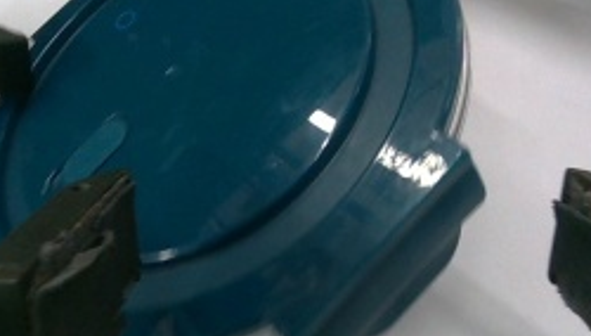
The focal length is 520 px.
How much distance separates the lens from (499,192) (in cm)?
16.3

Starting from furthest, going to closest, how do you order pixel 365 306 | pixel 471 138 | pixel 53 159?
pixel 471 138
pixel 53 159
pixel 365 306

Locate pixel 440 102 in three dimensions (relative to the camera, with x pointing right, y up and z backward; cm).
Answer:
(2.9, 1.3, -10.1)

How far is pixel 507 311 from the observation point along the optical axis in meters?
0.146

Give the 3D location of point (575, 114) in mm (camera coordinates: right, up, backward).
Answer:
(91, 17, -166)

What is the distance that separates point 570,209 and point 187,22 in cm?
10.9

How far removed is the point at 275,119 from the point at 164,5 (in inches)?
2.53

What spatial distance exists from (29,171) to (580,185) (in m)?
0.138

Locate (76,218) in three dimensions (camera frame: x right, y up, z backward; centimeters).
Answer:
(-3.3, -0.8, -7.6)

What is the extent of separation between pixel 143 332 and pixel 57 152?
7.1cm

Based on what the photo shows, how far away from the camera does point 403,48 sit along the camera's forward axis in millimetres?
112

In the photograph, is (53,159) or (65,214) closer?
(65,214)

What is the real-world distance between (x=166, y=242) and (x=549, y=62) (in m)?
0.145

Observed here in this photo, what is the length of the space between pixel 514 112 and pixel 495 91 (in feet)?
0.036

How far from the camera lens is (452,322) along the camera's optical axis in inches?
5.92

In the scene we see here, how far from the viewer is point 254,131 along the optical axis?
0.117 m

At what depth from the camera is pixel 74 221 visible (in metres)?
0.076

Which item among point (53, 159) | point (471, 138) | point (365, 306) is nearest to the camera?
point (365, 306)

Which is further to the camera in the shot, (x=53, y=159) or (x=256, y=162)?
(x=53, y=159)

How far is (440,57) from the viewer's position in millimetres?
106

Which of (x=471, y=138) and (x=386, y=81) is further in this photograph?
(x=471, y=138)

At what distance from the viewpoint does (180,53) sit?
141 millimetres

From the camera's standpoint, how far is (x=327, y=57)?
11.8 centimetres
